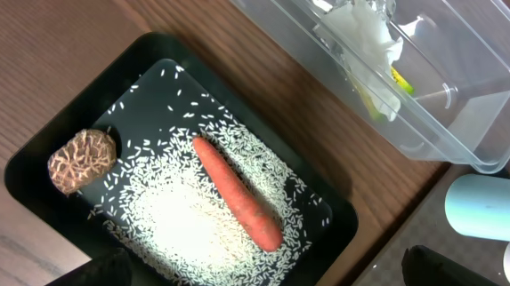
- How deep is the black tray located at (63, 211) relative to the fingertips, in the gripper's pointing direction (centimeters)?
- about 14.7 cm
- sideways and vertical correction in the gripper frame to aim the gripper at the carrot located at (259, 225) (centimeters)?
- left by 0.7 cm / down by 10.6 cm
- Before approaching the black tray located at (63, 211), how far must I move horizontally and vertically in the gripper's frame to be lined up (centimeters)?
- left by 18.9 cm / down by 8.8 cm
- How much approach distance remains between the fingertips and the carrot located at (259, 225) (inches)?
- about 6.0 in
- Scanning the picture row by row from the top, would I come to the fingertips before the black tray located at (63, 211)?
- no
